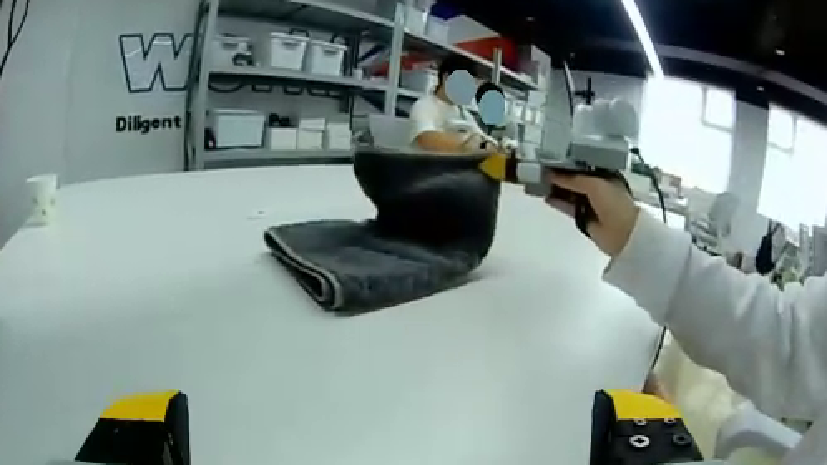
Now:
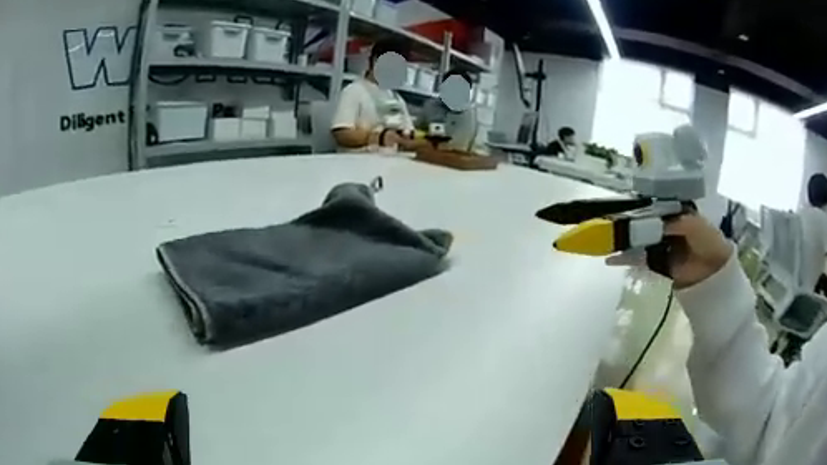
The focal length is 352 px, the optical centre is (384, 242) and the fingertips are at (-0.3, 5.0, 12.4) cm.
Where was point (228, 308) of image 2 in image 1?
[355, 279]
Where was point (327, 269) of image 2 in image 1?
[431, 255]
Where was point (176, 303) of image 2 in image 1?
[289, 279]
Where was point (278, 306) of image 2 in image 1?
[396, 281]
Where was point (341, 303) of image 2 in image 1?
[445, 283]
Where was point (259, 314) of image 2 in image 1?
[381, 287]
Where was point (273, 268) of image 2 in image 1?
[382, 251]
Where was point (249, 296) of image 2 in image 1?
[372, 271]
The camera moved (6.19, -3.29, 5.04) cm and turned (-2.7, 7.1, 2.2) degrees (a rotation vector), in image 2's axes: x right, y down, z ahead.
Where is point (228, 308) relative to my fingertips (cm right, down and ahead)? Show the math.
Same point in image 1: (355, 279)
Lens distortion: too large to triangulate
Depth by eye ≈ 26.1 cm
Right of the camera ≈ -12.6 cm
Down from the camera ≈ 5.3 cm
Offset = (right, down, depth) − fingertips = (-12.6, 5.3, 26.1) − (-0.3, 5.0, 12.4) = (-12.3, 0.3, 13.7) cm
Between the fingers? no
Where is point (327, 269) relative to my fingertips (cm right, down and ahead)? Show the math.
Same point in image 1: (431, 255)
Lens distortion: small
Without the rotation = (431, 255) rotated by (2.7, -7.1, -2.2) degrees = (387, 237)
Disparity in x = 387 − 327 = 60 px
Pixels from centre = 387 − 384 = 3 px
Depth = (focal length × move right − pixels from centre × move ahead) ÷ disparity = (352 × 6.19 − 3 × 5.04) ÷ 60 = (2178.88 − 15.12) ÷ 60 = 2163.76 ÷ 60 = 36.1 cm
Right of the camera ≈ -5.9 cm
Down from the camera ≈ 2.9 cm
Offset = (right, down, depth) − fingertips = (-5.9, 2.9, 36.1) − (-0.3, 5.0, 12.4) = (-5.6, -2.1, 23.7) cm
Between the fingers? no
